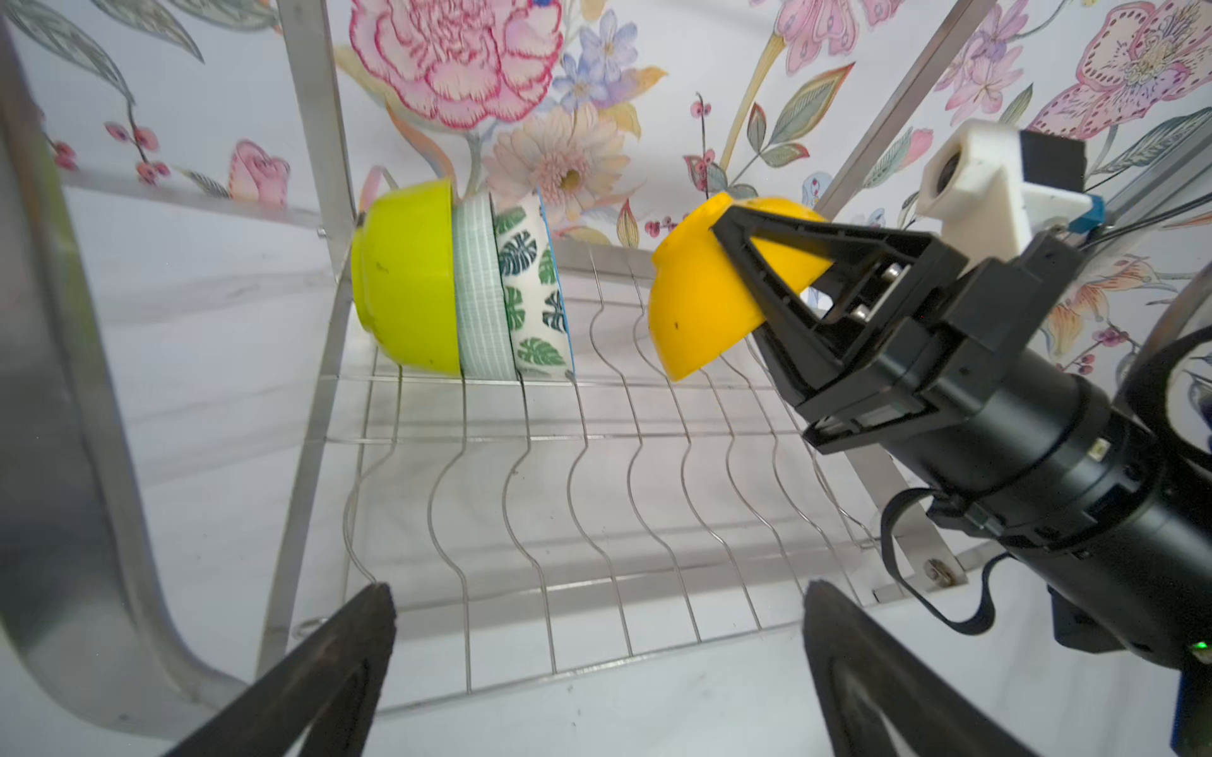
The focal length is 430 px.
Query: Relative to the orange-yellow bowl at x=702, y=294, is the lime-yellow bowl at x=405, y=282 on the left or the right in the image?
Result: left
Query: Is the 4 cm opening of the gripper wide enough for the pale aqua bowl at x=481, y=288? Return a boolean.
Result: true
Query: Quick check: is the green-leaf bowl at x=534, y=288 narrow enough for fingers that open to 5.1 cm? Return a boolean.
Result: true
Query: If the robot picked up the orange-yellow bowl at x=702, y=294, which horizontal direction would it need to carry it to reach the pale aqua bowl at x=481, y=288?
Result: left
